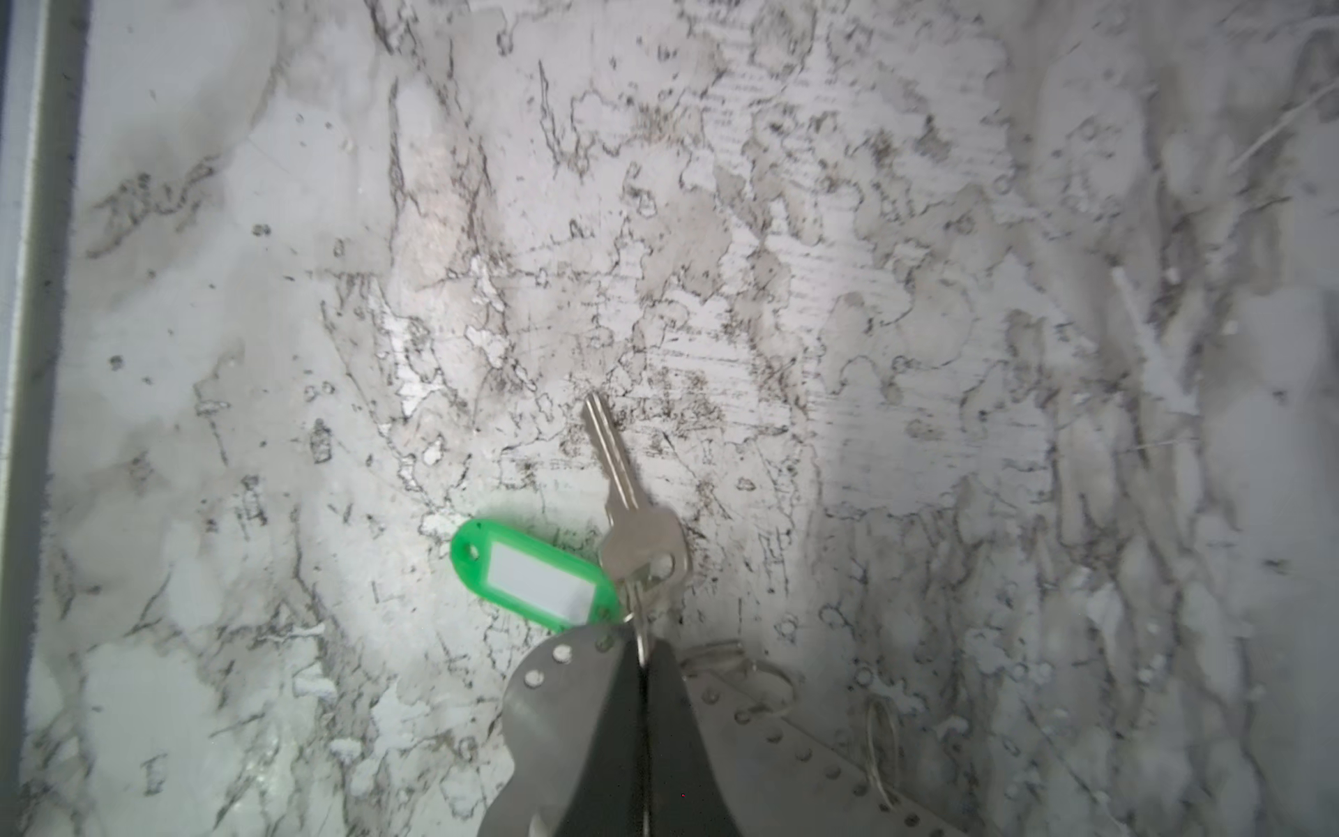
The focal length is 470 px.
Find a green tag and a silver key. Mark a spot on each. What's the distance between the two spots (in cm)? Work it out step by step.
Green tag: pixel (535, 572), depth ≈ 12.3 cm
Silver key: pixel (627, 499), depth ≈ 13.2 cm
Offset in the image plane ≈ 2.9 cm
Depth offset = 13.2 − 12.3 = 0.9 cm
Straight-line distance = √(offset in the image plane² + depth offset²) = √(2.9² + 0.9²) = 3.0 cm
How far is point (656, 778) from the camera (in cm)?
6.2
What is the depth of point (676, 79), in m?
0.133
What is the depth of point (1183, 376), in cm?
14.1
